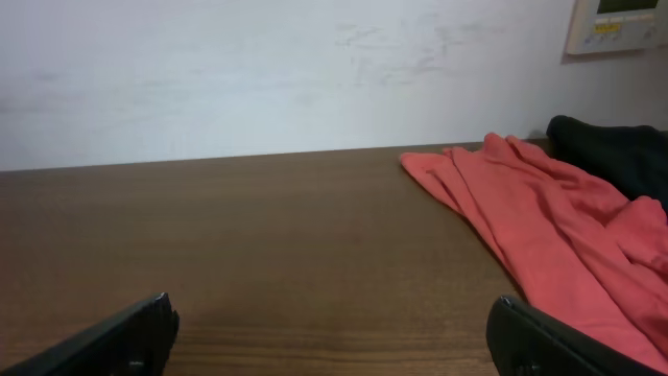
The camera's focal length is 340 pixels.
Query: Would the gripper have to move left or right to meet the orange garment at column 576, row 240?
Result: right
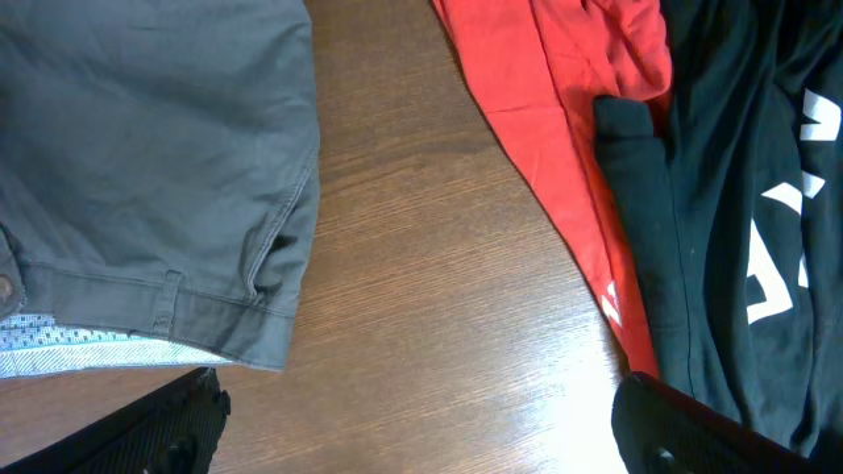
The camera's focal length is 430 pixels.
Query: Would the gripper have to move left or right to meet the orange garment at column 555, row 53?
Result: right
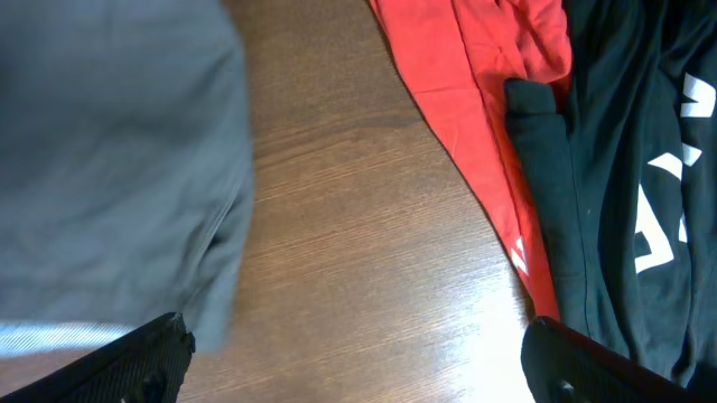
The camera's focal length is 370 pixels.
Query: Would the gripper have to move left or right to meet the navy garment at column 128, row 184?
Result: left
